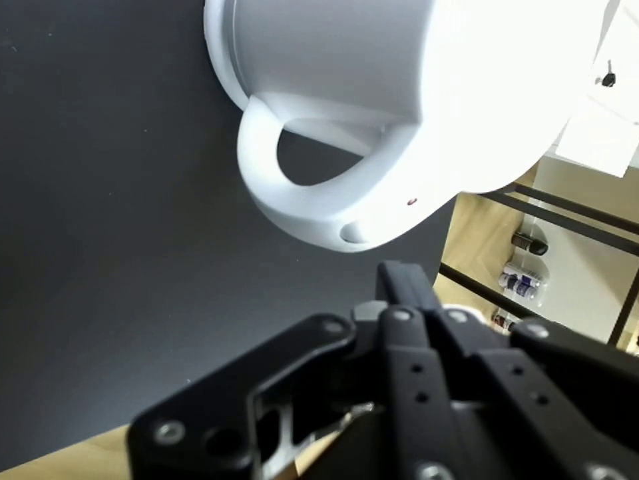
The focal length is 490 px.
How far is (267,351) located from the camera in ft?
0.361

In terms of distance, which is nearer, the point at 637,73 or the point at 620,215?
the point at 637,73

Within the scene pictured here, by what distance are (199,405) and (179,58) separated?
25.8 centimetres

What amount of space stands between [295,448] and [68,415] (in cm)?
30.4

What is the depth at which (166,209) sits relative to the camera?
0.332 m

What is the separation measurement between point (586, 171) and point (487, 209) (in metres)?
0.426

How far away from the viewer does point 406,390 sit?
91 millimetres

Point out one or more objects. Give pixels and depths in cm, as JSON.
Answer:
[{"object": "black table", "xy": [85, 207], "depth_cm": 29.8}]

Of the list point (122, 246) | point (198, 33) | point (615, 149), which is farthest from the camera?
point (615, 149)

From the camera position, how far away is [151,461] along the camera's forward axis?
7.8cm

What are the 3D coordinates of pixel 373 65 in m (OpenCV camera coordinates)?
(0.022, -0.071, 0.200)

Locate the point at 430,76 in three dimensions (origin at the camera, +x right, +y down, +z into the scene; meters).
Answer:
(0.042, -0.061, 0.184)

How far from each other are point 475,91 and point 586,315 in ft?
7.845

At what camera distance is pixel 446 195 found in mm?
217

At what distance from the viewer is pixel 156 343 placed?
14.58 inches

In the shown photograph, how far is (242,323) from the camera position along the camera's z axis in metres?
0.418

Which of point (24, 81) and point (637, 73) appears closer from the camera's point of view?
point (24, 81)

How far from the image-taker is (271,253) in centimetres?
40.7
